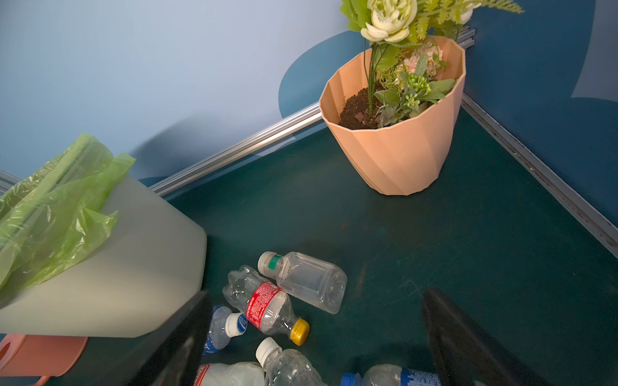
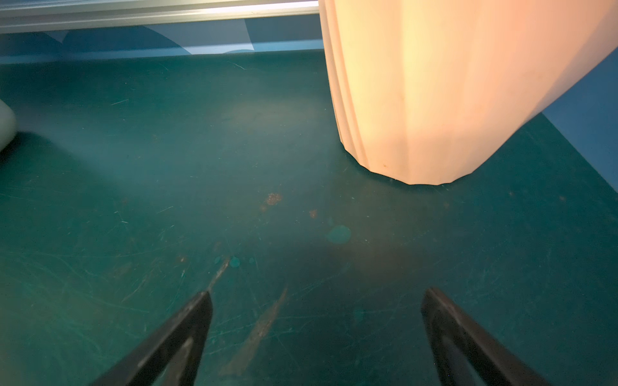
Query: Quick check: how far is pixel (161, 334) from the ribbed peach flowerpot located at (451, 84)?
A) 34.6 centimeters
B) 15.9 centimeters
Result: B)
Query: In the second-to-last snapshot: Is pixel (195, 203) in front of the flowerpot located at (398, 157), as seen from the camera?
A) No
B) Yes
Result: A)
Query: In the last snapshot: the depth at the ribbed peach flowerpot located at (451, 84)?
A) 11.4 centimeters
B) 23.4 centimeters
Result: A)
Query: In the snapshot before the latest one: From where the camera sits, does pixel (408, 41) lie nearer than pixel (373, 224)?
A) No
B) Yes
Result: B)
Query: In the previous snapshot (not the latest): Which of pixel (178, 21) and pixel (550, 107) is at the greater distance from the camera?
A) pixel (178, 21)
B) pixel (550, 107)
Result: A)
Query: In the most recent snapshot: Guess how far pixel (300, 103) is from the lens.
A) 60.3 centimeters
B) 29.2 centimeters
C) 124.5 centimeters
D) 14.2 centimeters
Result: B)
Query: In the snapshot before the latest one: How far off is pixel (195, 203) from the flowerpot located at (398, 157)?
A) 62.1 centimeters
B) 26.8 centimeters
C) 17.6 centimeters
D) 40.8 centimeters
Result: A)
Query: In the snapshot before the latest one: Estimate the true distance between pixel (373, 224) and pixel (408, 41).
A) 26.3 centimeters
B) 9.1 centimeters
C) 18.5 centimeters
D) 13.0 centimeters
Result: A)
